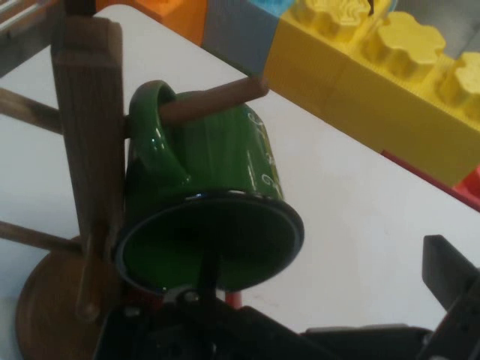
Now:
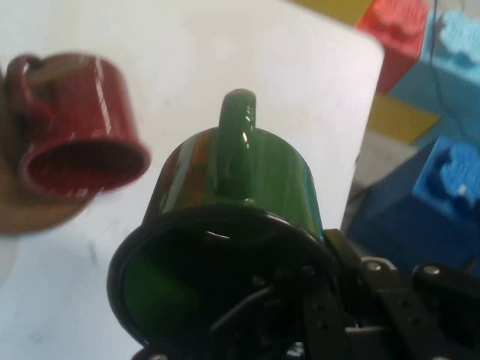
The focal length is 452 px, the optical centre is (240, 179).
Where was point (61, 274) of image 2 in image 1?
out of view
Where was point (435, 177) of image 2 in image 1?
out of view
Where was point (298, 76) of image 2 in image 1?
[401, 269]
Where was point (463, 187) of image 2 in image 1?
out of view
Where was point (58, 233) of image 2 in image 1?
out of view
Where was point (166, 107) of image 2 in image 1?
hidden
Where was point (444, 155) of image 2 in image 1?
out of view
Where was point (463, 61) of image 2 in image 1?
out of view
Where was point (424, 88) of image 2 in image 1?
out of view
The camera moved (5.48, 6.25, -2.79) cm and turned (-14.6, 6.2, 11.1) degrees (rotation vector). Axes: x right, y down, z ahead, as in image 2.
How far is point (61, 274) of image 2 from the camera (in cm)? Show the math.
In image 1: out of view, so can't triangulate
Depth ~ 40.9 cm
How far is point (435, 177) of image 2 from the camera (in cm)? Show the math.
In image 1: out of view, so can't triangulate
Depth ~ 115.6 cm
